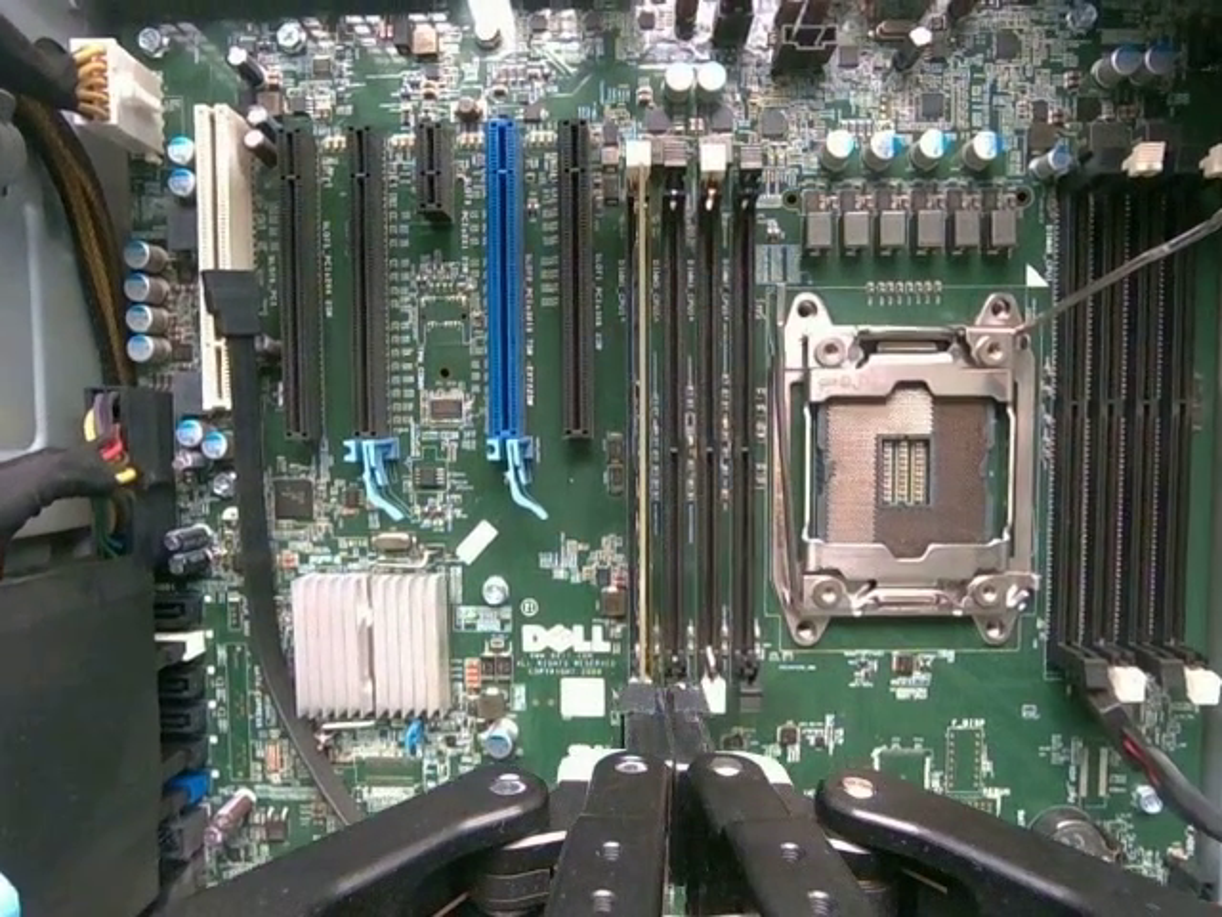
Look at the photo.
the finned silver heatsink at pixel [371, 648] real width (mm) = 45
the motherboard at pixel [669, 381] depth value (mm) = 221
